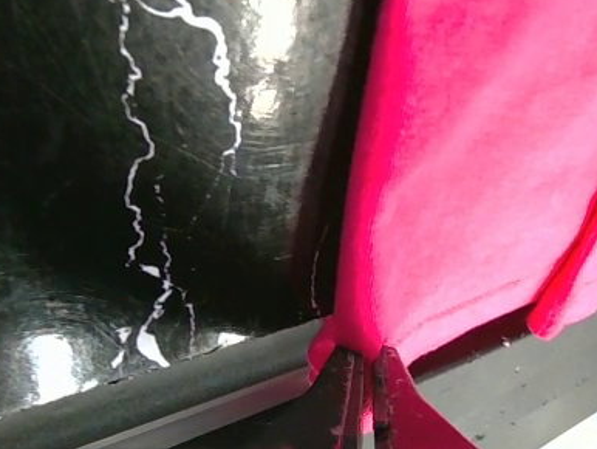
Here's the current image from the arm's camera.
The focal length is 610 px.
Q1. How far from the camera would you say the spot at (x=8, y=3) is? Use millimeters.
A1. The depth is 74 millimeters.

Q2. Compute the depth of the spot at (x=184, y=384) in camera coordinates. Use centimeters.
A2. Estimated at 13.0 centimeters.

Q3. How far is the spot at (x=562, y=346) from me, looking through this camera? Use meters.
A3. About 0.242 meters.

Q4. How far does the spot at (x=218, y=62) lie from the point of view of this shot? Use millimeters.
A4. Its depth is about 91 millimeters.

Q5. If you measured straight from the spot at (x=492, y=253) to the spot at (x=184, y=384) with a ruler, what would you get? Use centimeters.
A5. 8.3 centimeters or so.

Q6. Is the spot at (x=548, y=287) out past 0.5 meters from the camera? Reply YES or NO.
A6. NO.

